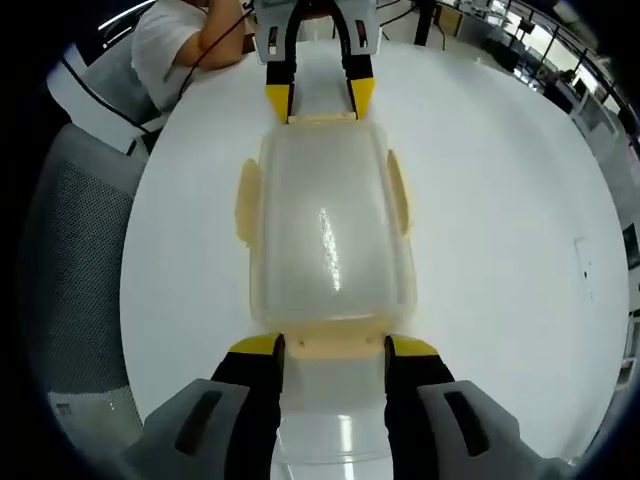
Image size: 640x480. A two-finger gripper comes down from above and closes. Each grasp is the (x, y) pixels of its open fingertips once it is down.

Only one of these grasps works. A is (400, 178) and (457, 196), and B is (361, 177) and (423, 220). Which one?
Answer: B

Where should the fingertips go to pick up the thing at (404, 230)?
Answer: [[373, 197], [410, 194]]

